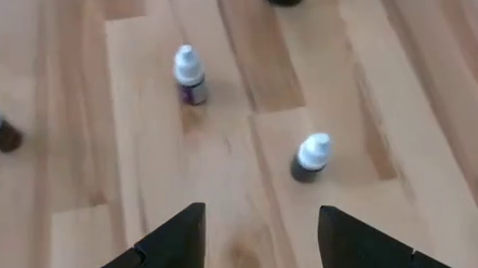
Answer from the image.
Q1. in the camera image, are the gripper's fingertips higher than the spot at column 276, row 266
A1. Yes.

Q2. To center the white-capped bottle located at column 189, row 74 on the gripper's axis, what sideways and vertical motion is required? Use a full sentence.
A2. The in-plane displacement from the gripper axis to the white-capped bottle located at column 189, row 74 amounts to 39 mm to the left and 33 mm up.

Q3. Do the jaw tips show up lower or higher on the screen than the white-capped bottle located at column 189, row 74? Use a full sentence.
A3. The jaw tips are lower in the image.

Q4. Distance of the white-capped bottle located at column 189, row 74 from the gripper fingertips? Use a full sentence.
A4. The separation between the fingertips and the white-capped bottle located at column 189, row 74 measures 132 mm.

